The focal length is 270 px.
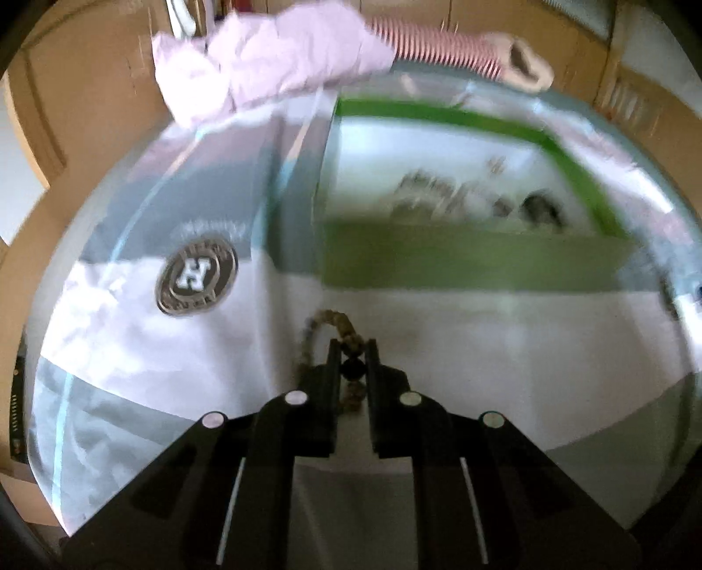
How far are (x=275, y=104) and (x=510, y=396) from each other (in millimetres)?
524

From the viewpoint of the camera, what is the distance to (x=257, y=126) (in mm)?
349

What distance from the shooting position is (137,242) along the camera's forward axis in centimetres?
22.2

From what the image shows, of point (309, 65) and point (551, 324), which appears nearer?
point (551, 324)

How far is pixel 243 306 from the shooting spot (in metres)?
0.180

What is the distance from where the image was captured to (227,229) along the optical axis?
0.226m

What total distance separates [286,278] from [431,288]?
0.106 m

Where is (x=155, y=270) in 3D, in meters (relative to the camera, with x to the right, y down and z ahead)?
(-0.180, -0.007, 0.200)

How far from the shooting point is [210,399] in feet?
0.467

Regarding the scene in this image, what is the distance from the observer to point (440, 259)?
161 millimetres

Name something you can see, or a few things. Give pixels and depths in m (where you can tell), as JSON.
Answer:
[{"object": "brown beaded bracelet", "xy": [338, 327]}, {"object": "green box", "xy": [438, 262], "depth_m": 0.164}]

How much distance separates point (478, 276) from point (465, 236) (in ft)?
0.154

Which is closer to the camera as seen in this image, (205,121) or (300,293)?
(300,293)

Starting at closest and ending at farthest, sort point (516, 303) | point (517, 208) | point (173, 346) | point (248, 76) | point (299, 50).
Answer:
point (173, 346)
point (516, 303)
point (517, 208)
point (248, 76)
point (299, 50)

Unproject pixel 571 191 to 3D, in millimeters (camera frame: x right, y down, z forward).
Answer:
(253, -99, 219)

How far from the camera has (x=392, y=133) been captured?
28.0cm

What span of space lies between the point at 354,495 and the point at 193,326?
6.13 inches

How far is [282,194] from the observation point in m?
0.251
